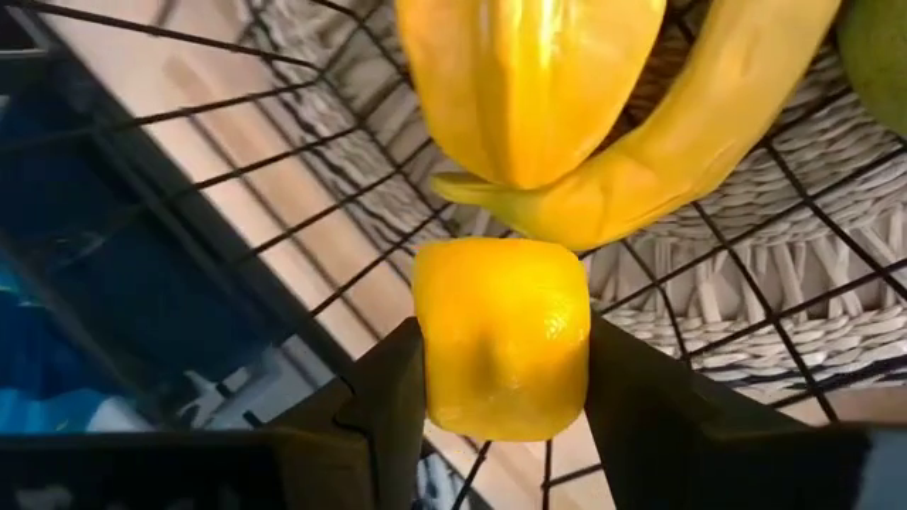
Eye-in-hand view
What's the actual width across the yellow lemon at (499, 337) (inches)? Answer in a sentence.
Side to side, the width of the yellow lemon at (499, 337) is about 1.3 in.
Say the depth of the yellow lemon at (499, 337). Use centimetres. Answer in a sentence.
In this image, the depth of the yellow lemon at (499, 337) is roughly 8.9 cm.
